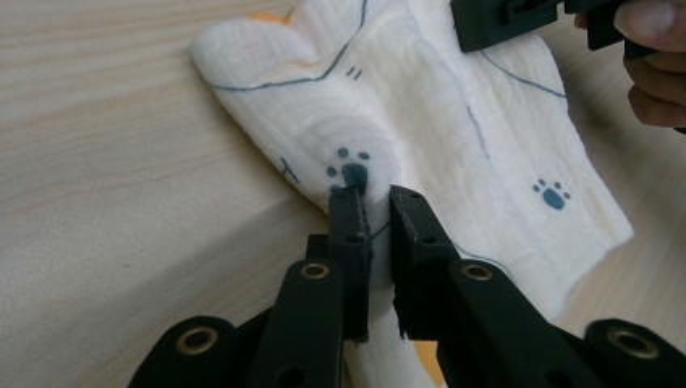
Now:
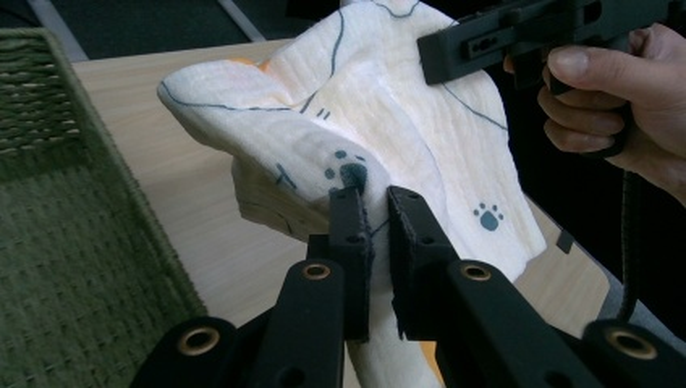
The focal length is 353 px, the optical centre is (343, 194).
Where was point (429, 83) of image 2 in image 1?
moved
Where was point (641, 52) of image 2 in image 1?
out of view
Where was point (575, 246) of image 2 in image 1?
out of view
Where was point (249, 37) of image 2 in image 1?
out of view
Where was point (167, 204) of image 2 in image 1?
out of view
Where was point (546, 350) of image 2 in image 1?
on the gripper
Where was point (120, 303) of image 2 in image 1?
out of view
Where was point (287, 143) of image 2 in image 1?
moved
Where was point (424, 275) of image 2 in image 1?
on the gripper
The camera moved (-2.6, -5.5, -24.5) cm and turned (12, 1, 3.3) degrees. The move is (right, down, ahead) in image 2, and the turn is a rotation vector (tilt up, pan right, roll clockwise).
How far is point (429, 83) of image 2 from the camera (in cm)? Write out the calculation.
Same point in image 1: it moved, so can't triangulate
Depth ≈ 17.2 cm
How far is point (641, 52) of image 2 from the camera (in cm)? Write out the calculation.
Same point in image 1: out of view, so can't triangulate
Depth ≈ 19.3 cm
